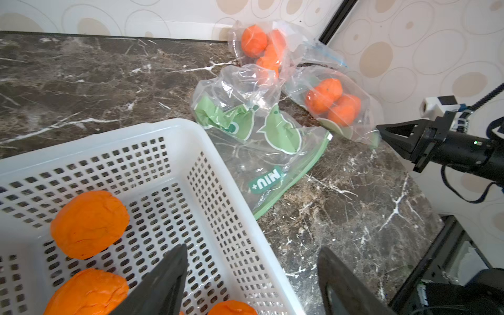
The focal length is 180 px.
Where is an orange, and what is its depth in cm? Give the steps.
Pixel: (90, 223)
Edge pixels: (71, 201), (107, 246)
Apparent size = sqrt((107 - 71)^2 + (246 - 201)^2) = 58 px
Actual size ≈ 6.3 cm
Depth = focal length * actual size / apparent size = 180 * 6.3 / 58 = 19.6 cm
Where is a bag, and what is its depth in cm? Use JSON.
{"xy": [270, 150], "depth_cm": 32.9}
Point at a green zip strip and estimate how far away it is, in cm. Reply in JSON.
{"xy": [264, 207], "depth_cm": 31.4}
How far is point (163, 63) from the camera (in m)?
0.411
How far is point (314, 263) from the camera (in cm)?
33.1
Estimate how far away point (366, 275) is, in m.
0.358
